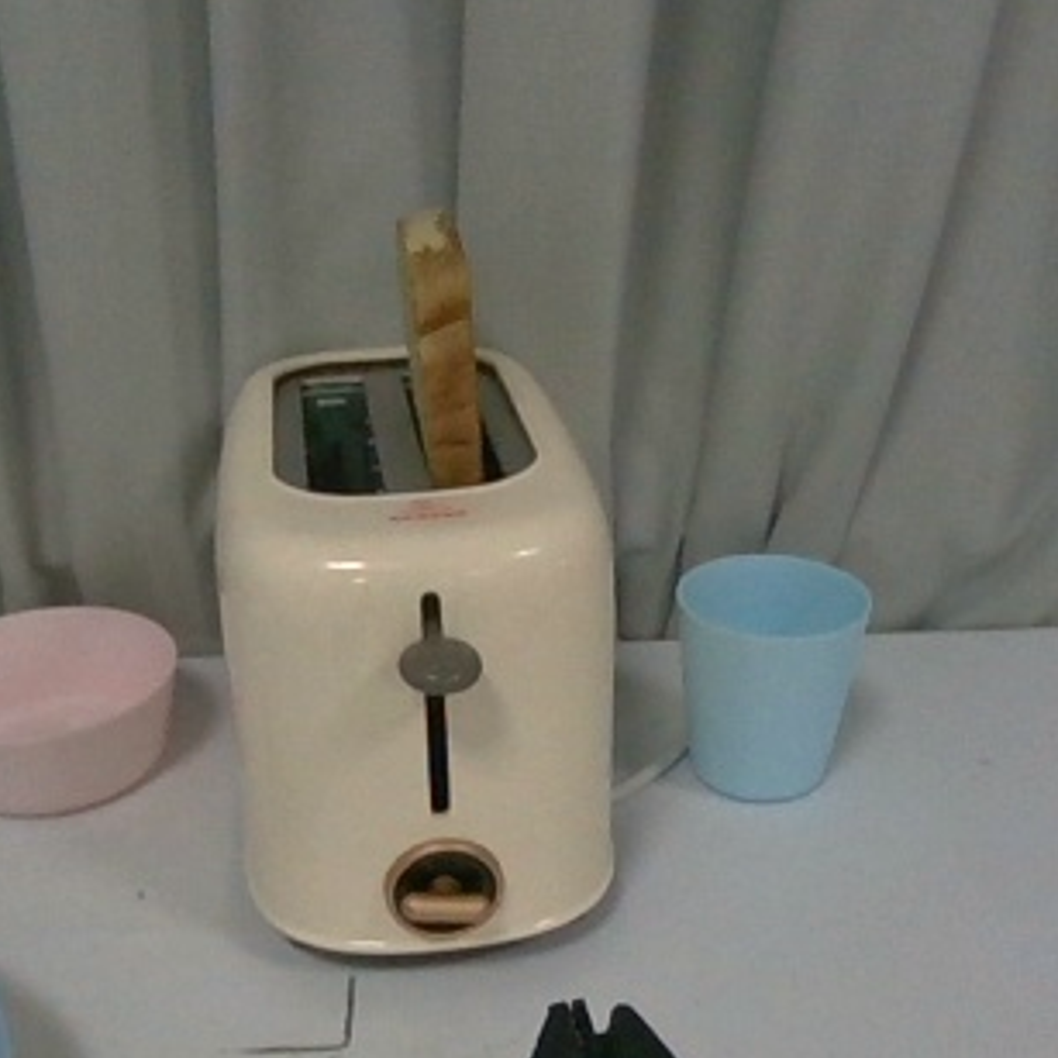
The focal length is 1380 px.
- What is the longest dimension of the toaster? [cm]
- Around 19.2 centimeters, longest side.
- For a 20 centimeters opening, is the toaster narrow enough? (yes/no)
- Yes.
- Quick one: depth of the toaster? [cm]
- Approximately 41.1 centimeters.
